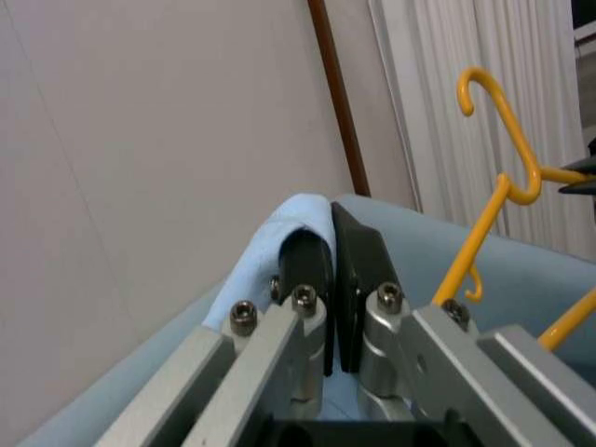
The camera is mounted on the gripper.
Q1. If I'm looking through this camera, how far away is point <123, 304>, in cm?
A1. Roughly 54.2 cm

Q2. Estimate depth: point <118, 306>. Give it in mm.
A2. Roughly 536 mm

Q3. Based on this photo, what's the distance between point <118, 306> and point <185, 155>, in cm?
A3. Roughly 25.6 cm

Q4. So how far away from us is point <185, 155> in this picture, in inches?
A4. Roughly 25.0 in

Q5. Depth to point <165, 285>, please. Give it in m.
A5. Roughly 0.593 m

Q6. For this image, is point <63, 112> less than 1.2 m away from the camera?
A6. Yes

